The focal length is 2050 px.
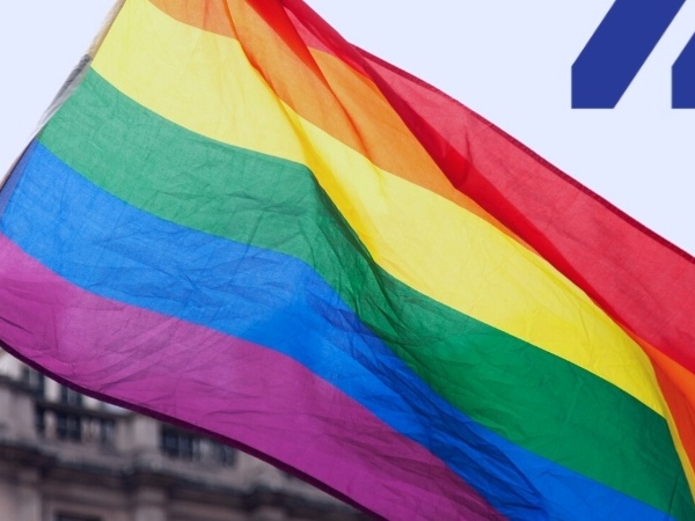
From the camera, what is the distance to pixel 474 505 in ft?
31.3

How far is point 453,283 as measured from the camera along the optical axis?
9.94 meters

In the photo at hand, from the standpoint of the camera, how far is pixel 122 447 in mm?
37765

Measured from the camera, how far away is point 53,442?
36.7m

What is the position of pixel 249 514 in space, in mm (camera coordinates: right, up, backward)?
(-1859, -4829, -38960)

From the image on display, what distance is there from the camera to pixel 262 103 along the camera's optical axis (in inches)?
395

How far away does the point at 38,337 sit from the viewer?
30.1 ft

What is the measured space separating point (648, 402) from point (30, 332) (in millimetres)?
2991

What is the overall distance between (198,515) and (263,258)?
29.0 metres

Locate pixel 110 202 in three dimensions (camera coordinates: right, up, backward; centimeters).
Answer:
(-112, 28, -972)

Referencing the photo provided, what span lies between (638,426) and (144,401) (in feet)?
7.89

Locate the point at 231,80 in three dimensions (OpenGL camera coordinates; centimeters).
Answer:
(-57, 88, -1006)

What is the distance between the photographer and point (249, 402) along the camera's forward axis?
31.0 feet

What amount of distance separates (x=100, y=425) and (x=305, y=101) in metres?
28.4

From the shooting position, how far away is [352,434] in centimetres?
954

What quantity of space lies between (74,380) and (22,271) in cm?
59

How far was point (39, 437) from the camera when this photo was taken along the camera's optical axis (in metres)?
36.5

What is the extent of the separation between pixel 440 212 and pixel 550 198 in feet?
1.83
